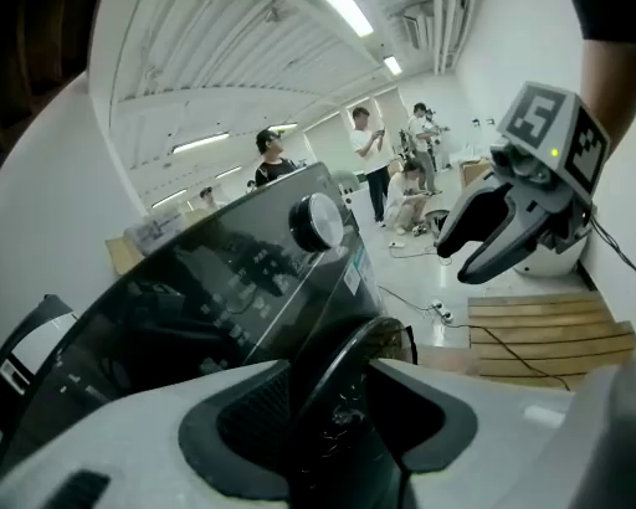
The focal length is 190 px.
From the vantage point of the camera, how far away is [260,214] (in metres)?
0.154

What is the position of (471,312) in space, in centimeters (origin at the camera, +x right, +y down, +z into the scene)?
(95.1, 34.8, 91.7)

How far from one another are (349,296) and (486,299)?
1.266 metres

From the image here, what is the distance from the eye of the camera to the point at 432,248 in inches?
67.93

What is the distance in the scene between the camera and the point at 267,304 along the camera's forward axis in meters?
0.144

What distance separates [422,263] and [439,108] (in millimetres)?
3935

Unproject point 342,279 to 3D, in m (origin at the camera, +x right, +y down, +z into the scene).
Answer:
(0.031, 0.033, 0.238)

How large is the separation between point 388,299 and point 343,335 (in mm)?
1363

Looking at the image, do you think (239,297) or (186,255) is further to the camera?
(239,297)

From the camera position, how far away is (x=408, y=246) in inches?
77.48

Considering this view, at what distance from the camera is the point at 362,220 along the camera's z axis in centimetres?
305.6

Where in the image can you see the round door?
(355, 373)

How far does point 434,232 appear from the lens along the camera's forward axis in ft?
6.206

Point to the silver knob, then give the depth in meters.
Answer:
(317, 221), 0.190 meters

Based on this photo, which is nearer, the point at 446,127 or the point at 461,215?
the point at 461,215

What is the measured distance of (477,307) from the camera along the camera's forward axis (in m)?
0.918

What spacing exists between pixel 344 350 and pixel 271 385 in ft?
0.374

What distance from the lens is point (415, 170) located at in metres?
1.887

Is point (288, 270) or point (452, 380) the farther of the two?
point (288, 270)
